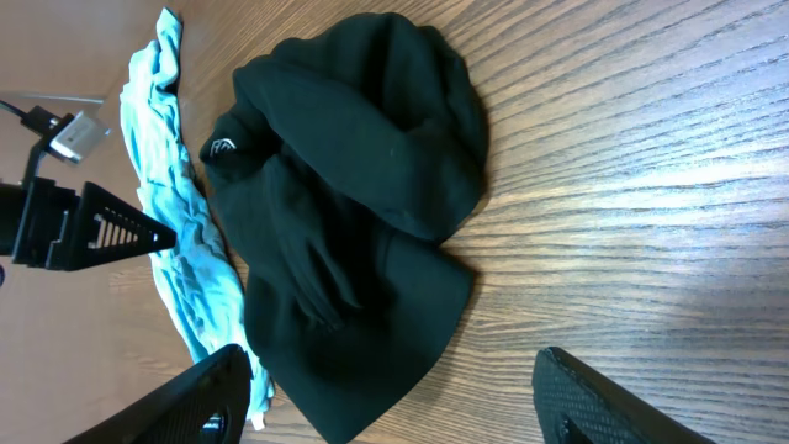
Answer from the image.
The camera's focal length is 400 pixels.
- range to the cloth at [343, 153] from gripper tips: 6 inches
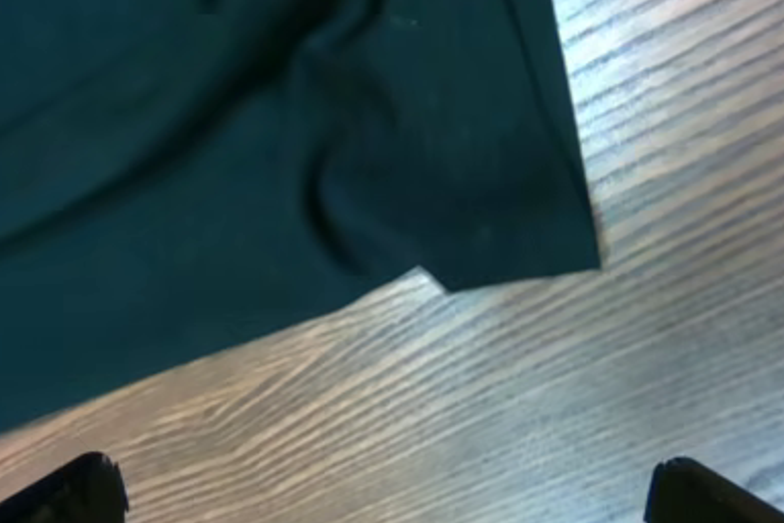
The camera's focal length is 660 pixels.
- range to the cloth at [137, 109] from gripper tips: 8 inches
